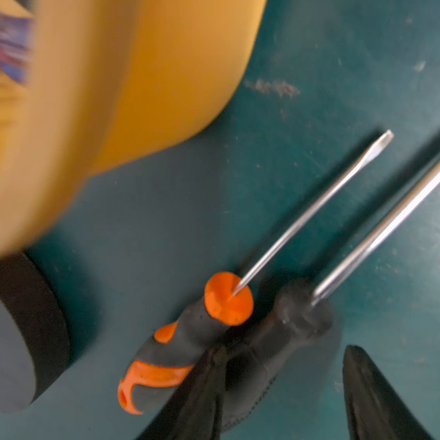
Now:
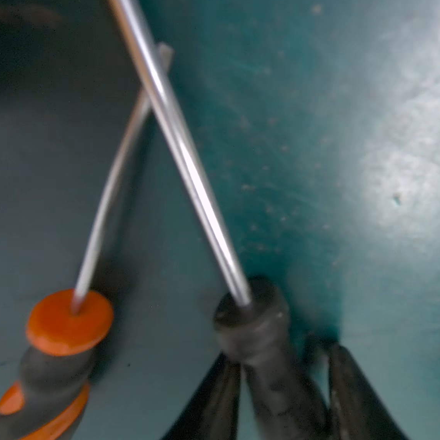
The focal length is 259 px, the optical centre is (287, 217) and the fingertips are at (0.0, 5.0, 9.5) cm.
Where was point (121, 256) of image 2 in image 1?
[279, 270]
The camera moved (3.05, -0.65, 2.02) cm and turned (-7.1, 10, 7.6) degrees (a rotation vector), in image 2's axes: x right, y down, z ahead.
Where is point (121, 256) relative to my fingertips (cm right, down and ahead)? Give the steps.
In image 1: (279, 270)
Lens distortion: small
Without the rotation = (279, 270) rotated by (7.1, -10, -7.6) degrees = (239, 242)
Disparity in x = 239 - 121 = 118 px
Pixels from centre = 239 - 287 = -48 px
Depth = (focal length * move right - pixels from centre * move ahead) / disparity = (259 * 3.05 - (-48) * 2.02) / 118 = (789.95 - (-96.96)) / 118 = 886.91 / 118 = 7.5 cm
Right of the camera = (x - centre x) * depth / focal length = (121 - 287) * 7.5 / 259 = -4.8 cm
Down from the camera = (y - centre y) * depth / focal length = (256 - 217) * 7.5 / 259 = 1.1 cm
Offset = (right, down, depth) - fingertips = (-4.8, 1.1, 7.5) - (0.0, 5.0, 9.5) = (-4.8, -3.9, -2.0) cm
Would closing now pinch that exact spot? no
